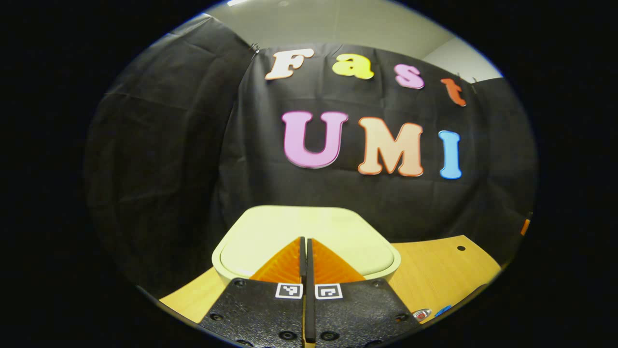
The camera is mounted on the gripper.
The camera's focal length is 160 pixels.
Operator: how much behind the point at (310, 285) is the point at (372, 98)
A: 78.7 in
B: 21.1 in
C: 152.2 in
D: 40.7 in
Robot: B: 21.1 in
Operator: Which is closer to the camera if you compare the point at (316, 265) and the point at (275, 123)?
A: the point at (275, 123)
B: the point at (316, 265)
Robot: B: the point at (316, 265)
Operator: The point at (309, 129) — depth?
A: 68.7 in
B: 42.2 in
C: 16.0 in
D: 26.0 in
Robot: D: 26.0 in
Operator: In this photo, does the point at (197, 156) lie less than 40 in from the point the shot was taken from?
A: Yes
B: No
Robot: A: Yes
